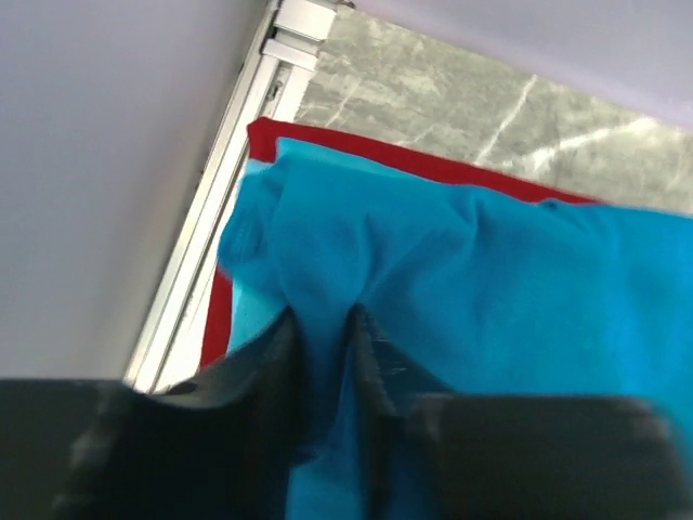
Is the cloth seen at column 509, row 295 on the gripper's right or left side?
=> right
